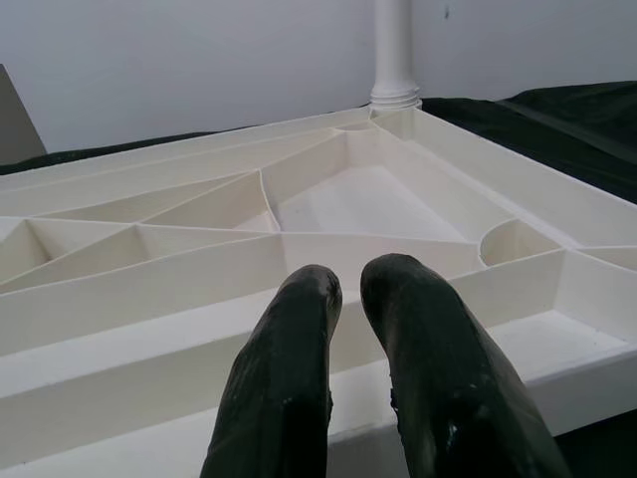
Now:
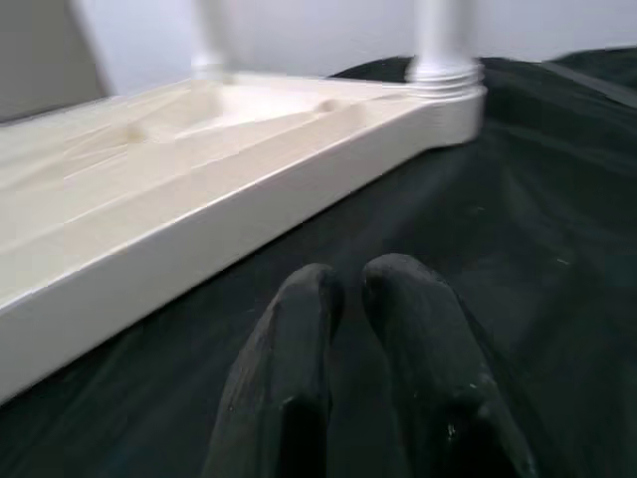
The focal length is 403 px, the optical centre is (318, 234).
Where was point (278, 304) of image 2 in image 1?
on the gripper
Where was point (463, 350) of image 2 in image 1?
on the gripper
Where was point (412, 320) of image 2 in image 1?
on the gripper
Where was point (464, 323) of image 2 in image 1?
on the gripper
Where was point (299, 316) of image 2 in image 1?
on the gripper
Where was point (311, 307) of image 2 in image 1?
on the gripper
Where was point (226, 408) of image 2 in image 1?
on the gripper
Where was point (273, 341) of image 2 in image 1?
on the gripper
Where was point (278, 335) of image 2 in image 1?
on the gripper
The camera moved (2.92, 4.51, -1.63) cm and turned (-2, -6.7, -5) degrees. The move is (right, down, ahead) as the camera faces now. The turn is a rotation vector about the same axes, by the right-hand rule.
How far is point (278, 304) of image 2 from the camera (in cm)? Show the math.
In image 1: it moves with the camera, so can't triangulate
Depth ≈ 7.6 cm
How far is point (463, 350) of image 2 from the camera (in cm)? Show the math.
In image 1: it moves with the camera, so can't triangulate
Depth ≈ 6.1 cm
